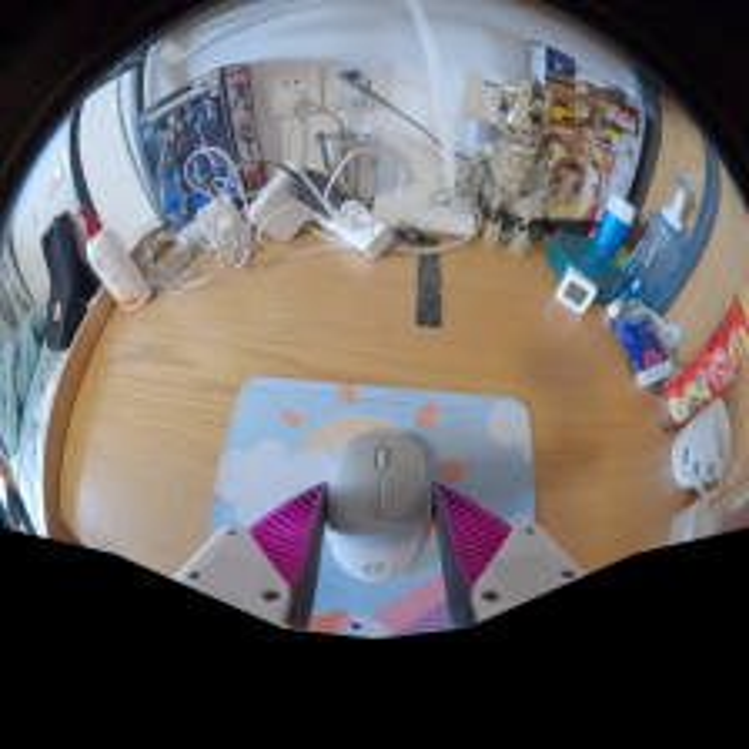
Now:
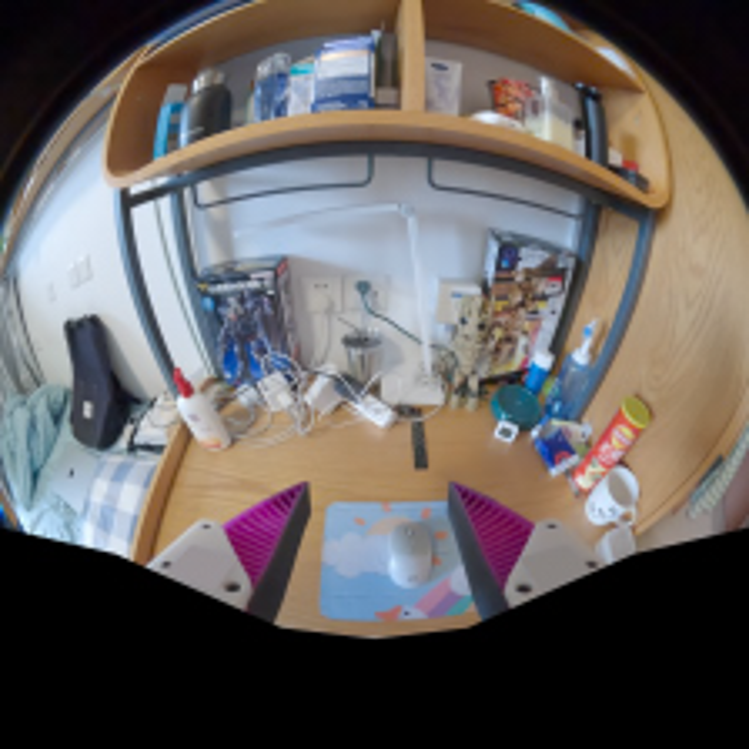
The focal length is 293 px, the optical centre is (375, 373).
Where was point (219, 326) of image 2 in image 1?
[158, 155]
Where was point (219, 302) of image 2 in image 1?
[157, 128]
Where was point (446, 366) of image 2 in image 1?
[479, 180]
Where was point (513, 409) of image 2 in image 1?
[582, 265]
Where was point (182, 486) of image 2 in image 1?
[93, 365]
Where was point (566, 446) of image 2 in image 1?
[657, 344]
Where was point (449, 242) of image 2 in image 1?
[476, 39]
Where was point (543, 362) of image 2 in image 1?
[622, 212]
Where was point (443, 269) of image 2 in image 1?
[470, 65]
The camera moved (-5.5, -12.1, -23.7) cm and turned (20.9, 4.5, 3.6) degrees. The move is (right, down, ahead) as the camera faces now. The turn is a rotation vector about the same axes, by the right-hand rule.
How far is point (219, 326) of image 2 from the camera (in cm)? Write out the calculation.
Match in image 1: (158, 155)
Lens distortion: too large to triangulate
Depth ≈ 56.7 cm
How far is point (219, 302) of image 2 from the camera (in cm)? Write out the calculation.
Match in image 1: (157, 128)
Lens distortion: too large to triangulate
Depth ≈ 53.1 cm
